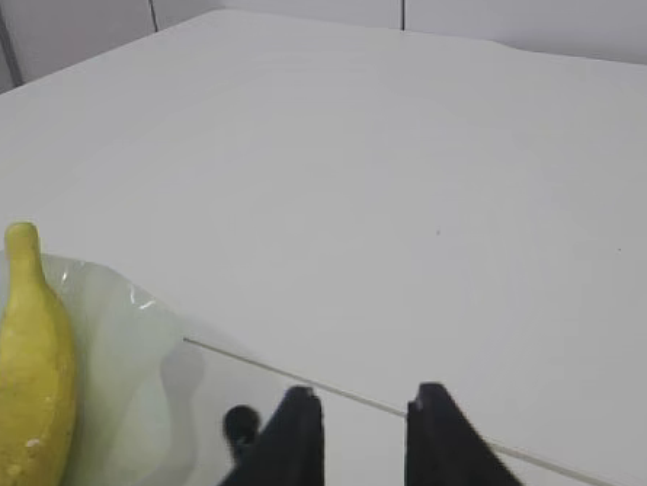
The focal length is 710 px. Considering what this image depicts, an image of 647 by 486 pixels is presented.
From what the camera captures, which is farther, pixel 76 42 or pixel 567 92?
pixel 76 42

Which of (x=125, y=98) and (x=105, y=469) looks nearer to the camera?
(x=105, y=469)

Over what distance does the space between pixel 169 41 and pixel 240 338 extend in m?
0.595

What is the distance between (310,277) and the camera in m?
0.457

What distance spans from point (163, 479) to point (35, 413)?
0.062 meters

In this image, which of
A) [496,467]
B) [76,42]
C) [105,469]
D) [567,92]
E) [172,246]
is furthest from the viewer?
[76,42]

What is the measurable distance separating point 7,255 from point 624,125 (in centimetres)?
49.9

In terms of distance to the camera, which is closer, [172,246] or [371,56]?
[172,246]

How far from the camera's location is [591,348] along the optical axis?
37.9 centimetres

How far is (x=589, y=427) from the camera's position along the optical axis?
1.095 ft

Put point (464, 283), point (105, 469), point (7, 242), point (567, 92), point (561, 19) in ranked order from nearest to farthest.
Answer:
point (105, 469), point (7, 242), point (464, 283), point (567, 92), point (561, 19)

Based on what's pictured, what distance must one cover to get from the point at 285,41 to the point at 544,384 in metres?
0.628

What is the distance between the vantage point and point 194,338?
414 millimetres

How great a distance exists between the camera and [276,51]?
2.783ft

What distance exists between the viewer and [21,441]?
0.297 meters

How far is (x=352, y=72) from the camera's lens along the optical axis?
2.542 ft

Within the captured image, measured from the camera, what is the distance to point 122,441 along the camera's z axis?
0.307m

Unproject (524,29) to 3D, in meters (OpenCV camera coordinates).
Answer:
(0.225, -0.239, 0.796)

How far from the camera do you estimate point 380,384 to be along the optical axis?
1.211 ft

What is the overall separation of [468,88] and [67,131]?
1.270 feet

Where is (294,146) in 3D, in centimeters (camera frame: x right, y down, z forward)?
(-2.5, -8.4, 62.6)

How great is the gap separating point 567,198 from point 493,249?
8.9 cm

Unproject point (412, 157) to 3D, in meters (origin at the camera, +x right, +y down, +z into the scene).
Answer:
(0.074, -0.071, 0.591)
